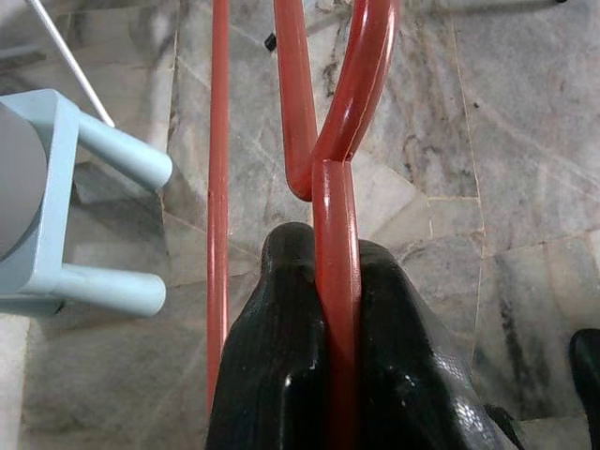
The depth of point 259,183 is 0.761 m.
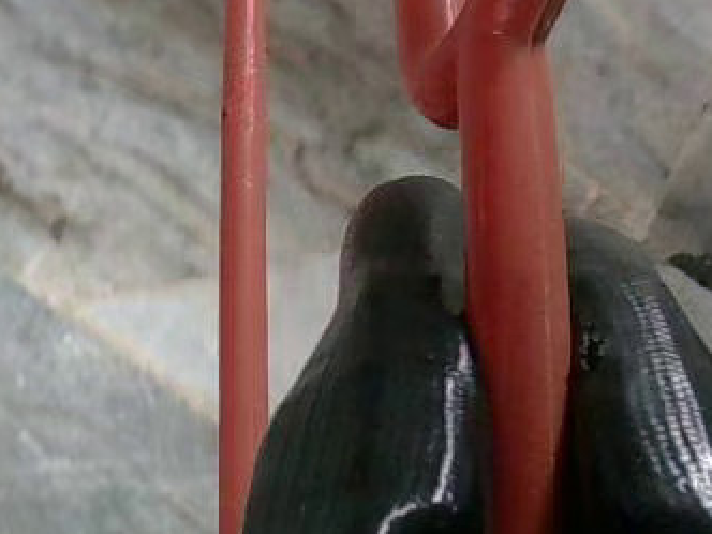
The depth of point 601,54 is 0.600 m.
